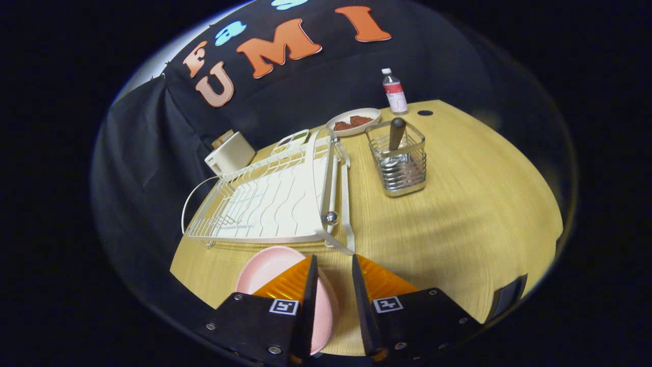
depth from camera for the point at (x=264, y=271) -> Approximately 22.0 centimetres.
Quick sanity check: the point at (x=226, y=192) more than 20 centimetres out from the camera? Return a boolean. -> True
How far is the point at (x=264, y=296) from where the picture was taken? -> Approximately 7.9 centimetres.
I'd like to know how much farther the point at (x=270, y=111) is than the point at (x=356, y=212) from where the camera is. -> Approximately 40.7 centimetres.
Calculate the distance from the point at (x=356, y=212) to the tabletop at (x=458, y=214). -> Approximately 16.3 centimetres.
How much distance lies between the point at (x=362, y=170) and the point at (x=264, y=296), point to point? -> Approximately 31.1 centimetres.
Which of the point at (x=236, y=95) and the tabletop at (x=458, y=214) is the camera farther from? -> The point at (x=236, y=95).
